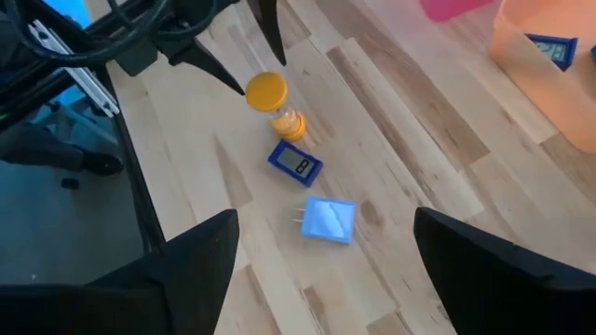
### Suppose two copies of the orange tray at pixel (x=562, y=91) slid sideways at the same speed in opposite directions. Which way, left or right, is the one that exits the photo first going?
right

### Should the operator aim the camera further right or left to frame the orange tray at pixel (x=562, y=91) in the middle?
right

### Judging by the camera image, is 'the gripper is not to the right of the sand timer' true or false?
false

